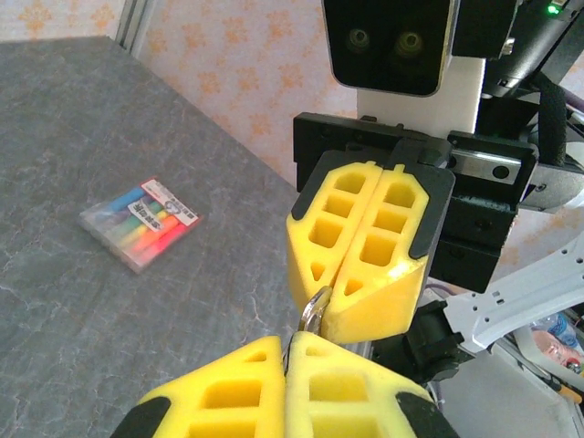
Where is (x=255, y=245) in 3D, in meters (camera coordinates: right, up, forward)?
(-0.052, -0.040, 0.575)

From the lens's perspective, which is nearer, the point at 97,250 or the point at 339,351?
the point at 339,351

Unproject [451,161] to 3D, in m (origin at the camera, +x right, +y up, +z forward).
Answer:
(0.070, 0.025, 0.153)

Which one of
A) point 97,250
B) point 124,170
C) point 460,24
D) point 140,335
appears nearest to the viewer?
point 460,24

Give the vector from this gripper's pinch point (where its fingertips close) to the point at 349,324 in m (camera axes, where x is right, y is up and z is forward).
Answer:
(0.018, 0.002, 0.019)

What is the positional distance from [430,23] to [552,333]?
1018 millimetres

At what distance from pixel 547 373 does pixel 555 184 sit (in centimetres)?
83.8

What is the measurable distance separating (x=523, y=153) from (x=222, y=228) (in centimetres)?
46.0

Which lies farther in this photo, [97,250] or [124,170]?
[124,170]

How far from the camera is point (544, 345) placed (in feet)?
2.63

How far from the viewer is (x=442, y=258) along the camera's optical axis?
167 mm

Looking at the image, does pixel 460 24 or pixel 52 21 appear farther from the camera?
pixel 52 21

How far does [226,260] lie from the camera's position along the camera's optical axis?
0.52 meters

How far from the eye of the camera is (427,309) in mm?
487

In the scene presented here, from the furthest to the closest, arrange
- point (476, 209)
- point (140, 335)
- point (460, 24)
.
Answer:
1. point (140, 335)
2. point (476, 209)
3. point (460, 24)

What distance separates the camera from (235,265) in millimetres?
524

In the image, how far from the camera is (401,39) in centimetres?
11.9

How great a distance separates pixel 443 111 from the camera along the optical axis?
14.8 cm

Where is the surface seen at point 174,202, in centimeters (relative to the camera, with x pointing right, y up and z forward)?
(-16.1, 2.5, 51.1)

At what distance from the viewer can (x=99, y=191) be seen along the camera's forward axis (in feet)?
1.55

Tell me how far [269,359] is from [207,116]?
730 millimetres

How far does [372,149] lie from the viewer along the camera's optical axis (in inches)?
5.83

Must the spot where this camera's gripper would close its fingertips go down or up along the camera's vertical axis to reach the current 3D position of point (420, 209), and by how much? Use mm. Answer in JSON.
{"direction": "up", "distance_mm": 38}

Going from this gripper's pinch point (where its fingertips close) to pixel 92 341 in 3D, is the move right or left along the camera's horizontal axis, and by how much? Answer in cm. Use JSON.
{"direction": "left", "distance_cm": 19.4}

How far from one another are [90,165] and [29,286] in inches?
7.87

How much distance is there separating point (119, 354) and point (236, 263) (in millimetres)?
207

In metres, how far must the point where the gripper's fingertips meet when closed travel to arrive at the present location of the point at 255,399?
0.02
